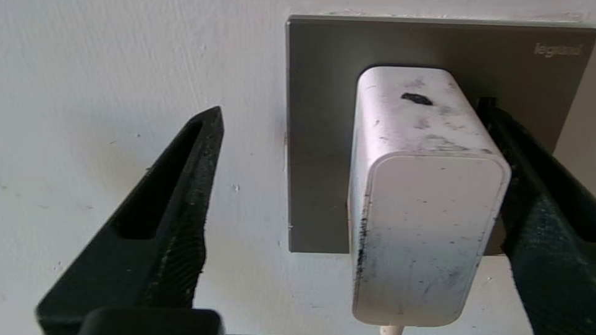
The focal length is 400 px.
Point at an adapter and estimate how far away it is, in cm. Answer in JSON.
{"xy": [423, 187], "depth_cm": 8.6}
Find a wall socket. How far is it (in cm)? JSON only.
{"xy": [320, 94], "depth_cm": 12.3}
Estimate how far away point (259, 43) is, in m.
0.12
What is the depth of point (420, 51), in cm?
11.6
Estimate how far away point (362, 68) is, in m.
0.12
